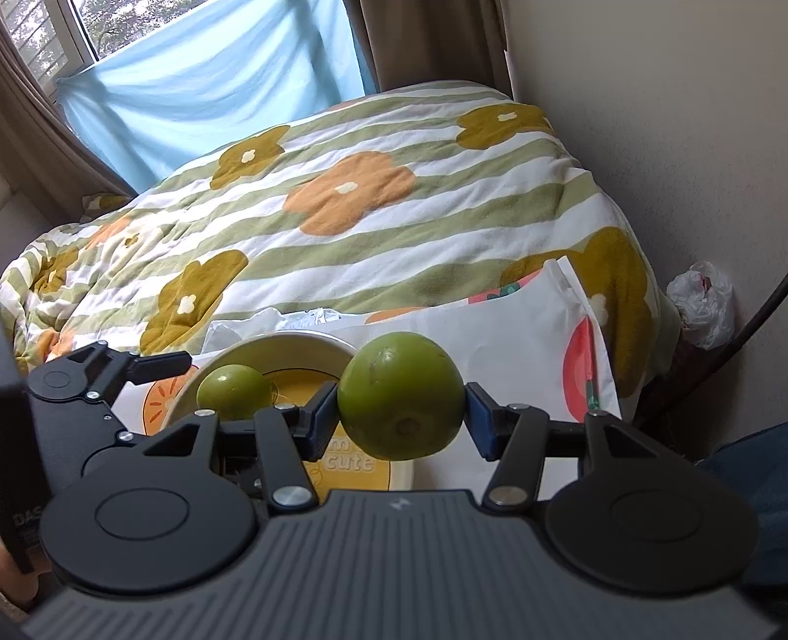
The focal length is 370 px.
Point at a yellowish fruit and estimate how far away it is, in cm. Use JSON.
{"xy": [400, 394], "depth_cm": 11.7}
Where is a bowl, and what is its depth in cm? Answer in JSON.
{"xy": [299, 361], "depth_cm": 27.2}
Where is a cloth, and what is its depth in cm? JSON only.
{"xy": [231, 70], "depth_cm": 112.7}
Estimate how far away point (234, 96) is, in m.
1.212
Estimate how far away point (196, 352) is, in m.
0.556
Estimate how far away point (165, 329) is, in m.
0.664
